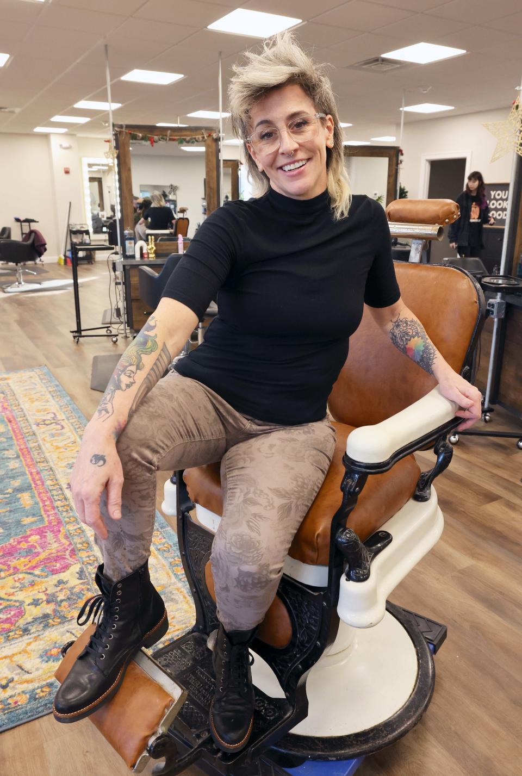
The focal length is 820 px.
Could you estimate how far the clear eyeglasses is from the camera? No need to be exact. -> 1.5 metres.
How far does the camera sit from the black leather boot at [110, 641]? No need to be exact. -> 1.3 metres.
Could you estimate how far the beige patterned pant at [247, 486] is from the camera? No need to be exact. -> 1.3 metres.
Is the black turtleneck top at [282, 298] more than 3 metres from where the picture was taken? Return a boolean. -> False
